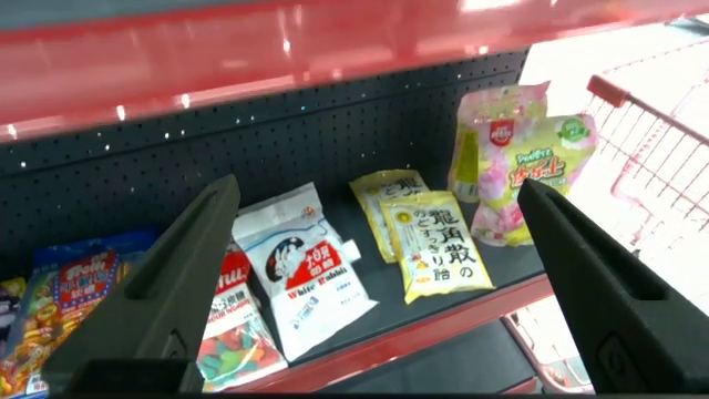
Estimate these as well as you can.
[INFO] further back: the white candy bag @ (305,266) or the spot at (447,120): The spot at (447,120)
